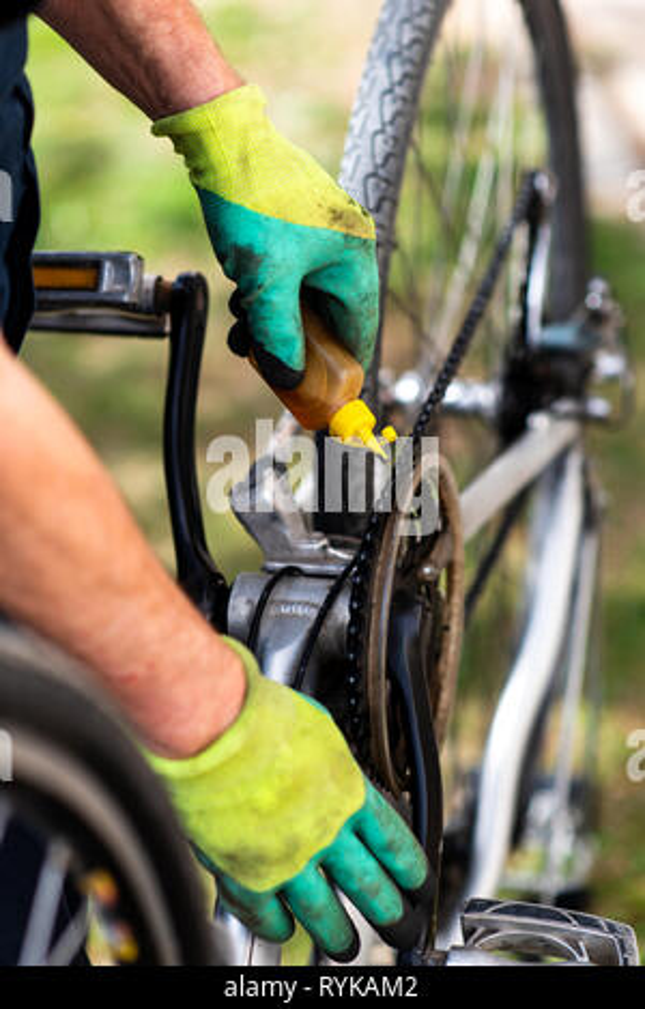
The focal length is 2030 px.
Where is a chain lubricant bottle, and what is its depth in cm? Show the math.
Position in the image: (332, 390)
Endpoints: (302, 304), (381, 455)
Apparent size = sqrt((381 - 302)**2 + (455 - 304)**2) = 170 px
Actual size ~ 9.8 cm
Distance from the camera = focal length * actual size / apparent size = 2030 * 9.8 / 170 = 117.0 cm
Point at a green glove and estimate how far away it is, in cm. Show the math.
Position in the image: (297, 827)
Endpoints: (228, 642), (400, 947)
Apparent size = sqrt((400 - 228)**2 + (947 - 642)**2) = 350 px
Actual size ~ 17.4 cm
Distance from the camera = focal length * actual size / apparent size = 2030 * 17.4 / 350 = 100.9 cm
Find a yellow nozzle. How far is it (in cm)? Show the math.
Position in the image: (357, 427)
Endpoints: (336, 411), (392, 439)
Apparent size = sqrt((392 - 336)**2 + (439 - 411)**2) = 63 px
Actual size ~ 3.6 cm
Distance from the camera = focal length * actual size / apparent size = 2030 * 3.6 / 63 = 116.0 cm
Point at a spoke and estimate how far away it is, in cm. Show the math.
Position in the image: (476, 218)
Endpoints: (443, 345), (506, 82)
Apparent size = sqrt((506 - 443)**2 + (345 - 82)**2) = 270 px
Actual size ~ 22.3 cm
Distance from the camera = focal length * actual size / apparent size = 2030 * 22.3 / 270 = 167.7 cm
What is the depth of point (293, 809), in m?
0.992
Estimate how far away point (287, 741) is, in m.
0.979
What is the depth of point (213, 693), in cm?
93.2
